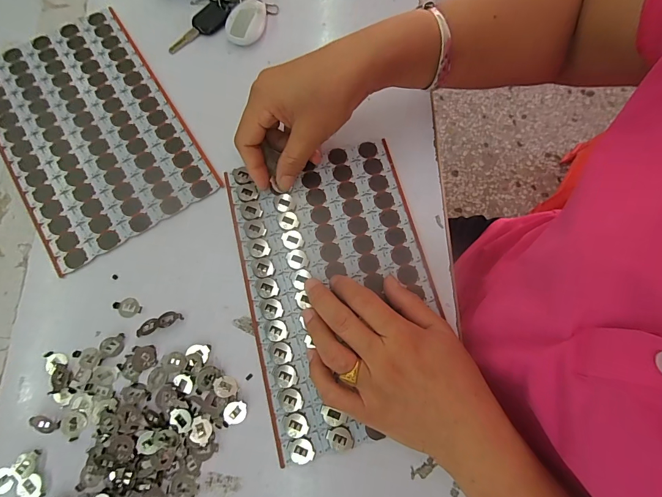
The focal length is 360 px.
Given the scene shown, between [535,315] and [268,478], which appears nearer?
[535,315]

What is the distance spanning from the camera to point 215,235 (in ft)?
1.037

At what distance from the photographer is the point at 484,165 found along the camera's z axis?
47.42 inches

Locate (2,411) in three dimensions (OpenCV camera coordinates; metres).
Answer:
(-0.251, 0.124, 0.271)

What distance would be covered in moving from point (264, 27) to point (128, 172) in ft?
0.672

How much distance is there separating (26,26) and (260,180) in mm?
317

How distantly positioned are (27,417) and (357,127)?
364 millimetres

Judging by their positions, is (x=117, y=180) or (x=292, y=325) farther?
(x=117, y=180)

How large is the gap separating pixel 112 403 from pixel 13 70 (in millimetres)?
345

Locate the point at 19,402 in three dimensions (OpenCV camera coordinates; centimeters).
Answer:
(-23.9, 11.8, 27.2)

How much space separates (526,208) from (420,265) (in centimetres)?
103.0

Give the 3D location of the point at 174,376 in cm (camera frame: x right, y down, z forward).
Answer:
(-12.3, 10.1, 27.8)

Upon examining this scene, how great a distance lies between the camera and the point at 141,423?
10.55 inches

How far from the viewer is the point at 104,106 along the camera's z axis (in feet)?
1.144

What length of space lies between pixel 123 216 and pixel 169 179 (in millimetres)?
52

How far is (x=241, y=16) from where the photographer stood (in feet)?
1.211

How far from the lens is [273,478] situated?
0.264m

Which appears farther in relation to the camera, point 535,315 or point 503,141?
point 503,141

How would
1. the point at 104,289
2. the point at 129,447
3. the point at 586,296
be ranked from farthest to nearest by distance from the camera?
the point at 104,289 → the point at 129,447 → the point at 586,296

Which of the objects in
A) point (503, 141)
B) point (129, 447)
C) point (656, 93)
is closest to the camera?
point (656, 93)

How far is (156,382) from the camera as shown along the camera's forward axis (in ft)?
0.918

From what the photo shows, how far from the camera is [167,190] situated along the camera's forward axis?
32.5 cm

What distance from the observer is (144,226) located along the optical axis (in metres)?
0.316
